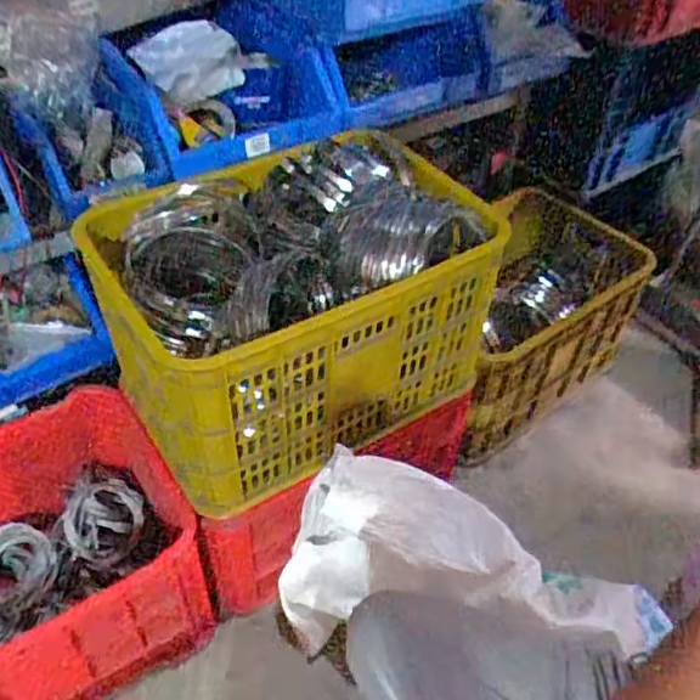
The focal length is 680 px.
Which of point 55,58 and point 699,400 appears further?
point 699,400

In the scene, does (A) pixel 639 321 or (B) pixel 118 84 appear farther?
(A) pixel 639 321

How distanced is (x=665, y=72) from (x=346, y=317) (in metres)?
0.991

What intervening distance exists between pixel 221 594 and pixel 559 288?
1002mm

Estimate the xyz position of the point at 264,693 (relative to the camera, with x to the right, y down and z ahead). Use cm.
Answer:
(-14.2, 56.7, 112.5)

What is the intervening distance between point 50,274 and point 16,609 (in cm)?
56.4

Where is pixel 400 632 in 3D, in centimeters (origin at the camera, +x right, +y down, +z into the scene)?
(4.6, 25.9, 62.5)

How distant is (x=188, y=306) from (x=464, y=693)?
559 mm

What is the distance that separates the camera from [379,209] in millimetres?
928

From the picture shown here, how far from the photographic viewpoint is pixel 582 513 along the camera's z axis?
1.448 metres

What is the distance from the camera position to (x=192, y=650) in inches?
44.35

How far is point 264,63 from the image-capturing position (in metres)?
1.107

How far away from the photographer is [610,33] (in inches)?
45.27

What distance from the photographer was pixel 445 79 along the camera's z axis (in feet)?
3.766

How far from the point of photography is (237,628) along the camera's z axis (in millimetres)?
1149

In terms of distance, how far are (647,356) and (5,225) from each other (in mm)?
1377

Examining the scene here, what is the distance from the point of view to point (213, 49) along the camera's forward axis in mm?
1102

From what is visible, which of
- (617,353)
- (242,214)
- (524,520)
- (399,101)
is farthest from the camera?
(617,353)

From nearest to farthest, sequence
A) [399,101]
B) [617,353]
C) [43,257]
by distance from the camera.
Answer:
[43,257] → [399,101] → [617,353]

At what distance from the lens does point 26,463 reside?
1185mm

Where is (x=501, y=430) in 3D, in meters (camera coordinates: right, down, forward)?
(0.310, 0.166, 1.397)

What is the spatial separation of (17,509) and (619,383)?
129.8cm

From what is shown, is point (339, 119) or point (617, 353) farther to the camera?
point (617, 353)
